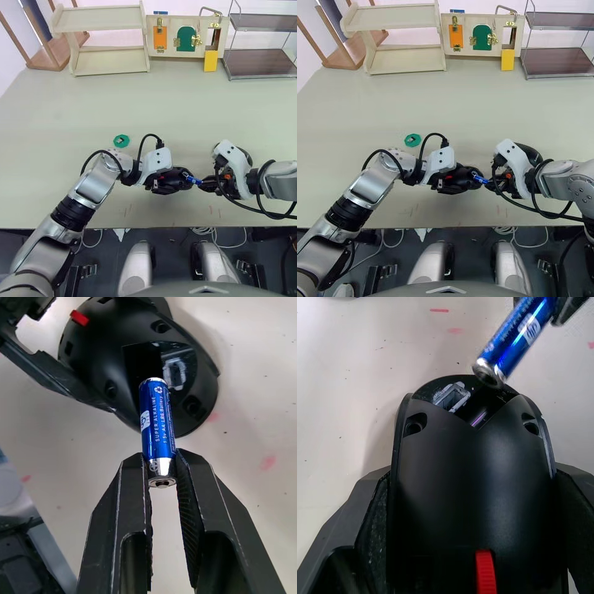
- I'm trying to tell which is farther from the camera, the point at (223, 330) or the blue battery at (156, 420).
Options: the point at (223, 330) | the blue battery at (156, 420)
- the point at (223, 330)
- Give me the range from the camera to the point at (270, 419).
Options: 24 cm | 7 cm | 13 cm
- 13 cm
- Tell me the distance between the point at (217, 414) and the blue battery at (156, 420).
Options: 5 cm | 2 cm
- 5 cm
- What's the z-distance of the point at (38, 365) from the camera?
Options: 12 cm | 7 cm | 2 cm | 4 cm
- 12 cm
- How far away does the point at (163, 339) sit from the point where this was shot?
Options: 8 cm | 6 cm | 4 cm | 12 cm
- 12 cm
- Can you tell how far the point at (217, 414) is from the camera?
Options: 14 cm | 70 cm | 41 cm | 24 cm
- 14 cm
- Which of the point at (261, 462) and the point at (47, 491) is at the front, depth-wise?
Options: the point at (261, 462) | the point at (47, 491)
- the point at (261, 462)
